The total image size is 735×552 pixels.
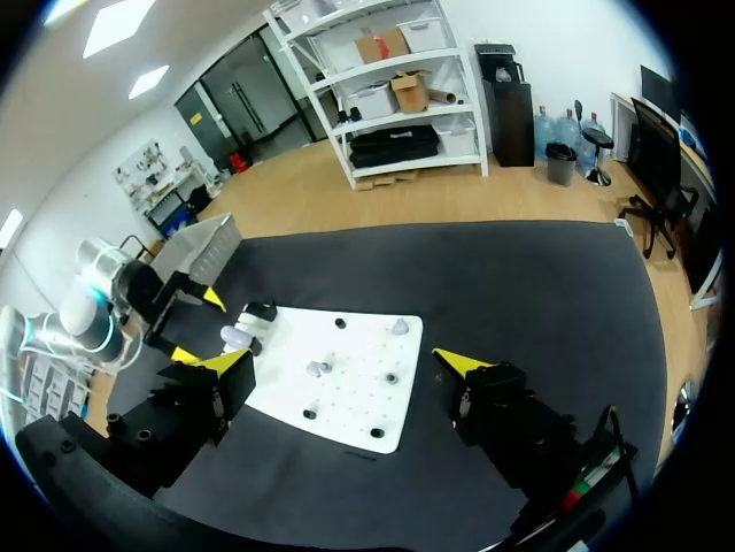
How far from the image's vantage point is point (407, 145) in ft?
5.61

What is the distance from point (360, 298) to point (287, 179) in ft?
9.43

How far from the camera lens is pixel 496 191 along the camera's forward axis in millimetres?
1423

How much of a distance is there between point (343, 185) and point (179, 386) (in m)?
2.29

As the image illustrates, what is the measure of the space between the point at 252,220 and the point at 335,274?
2.41 meters

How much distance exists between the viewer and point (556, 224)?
27.7 cm

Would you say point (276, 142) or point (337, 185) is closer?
point (337, 185)

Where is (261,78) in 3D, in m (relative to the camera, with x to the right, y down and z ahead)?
(-1.414, -2.982, 2.762)

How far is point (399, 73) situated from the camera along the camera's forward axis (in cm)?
118.2

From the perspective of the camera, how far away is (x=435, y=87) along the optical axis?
146.1 cm

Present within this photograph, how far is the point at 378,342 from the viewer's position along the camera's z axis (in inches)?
10.83

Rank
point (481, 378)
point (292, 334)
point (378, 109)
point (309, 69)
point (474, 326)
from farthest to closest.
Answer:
point (309, 69)
point (378, 109)
point (292, 334)
point (474, 326)
point (481, 378)

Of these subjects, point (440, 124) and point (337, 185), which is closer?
point (440, 124)

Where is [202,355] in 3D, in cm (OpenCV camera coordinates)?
(-27.7, 16.3, 37.1)

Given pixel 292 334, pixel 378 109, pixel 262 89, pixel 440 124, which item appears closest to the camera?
pixel 292 334

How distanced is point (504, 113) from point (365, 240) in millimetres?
1751

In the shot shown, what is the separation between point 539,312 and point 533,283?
0.04 m

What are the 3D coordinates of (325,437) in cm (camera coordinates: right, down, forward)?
(-2.8, 18.7, 22.1)

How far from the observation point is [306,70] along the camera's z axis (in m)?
2.45

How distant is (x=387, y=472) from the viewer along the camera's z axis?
176mm

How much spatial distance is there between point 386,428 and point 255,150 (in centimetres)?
473.7

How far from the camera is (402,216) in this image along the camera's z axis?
1602mm

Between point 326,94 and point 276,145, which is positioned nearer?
point 326,94
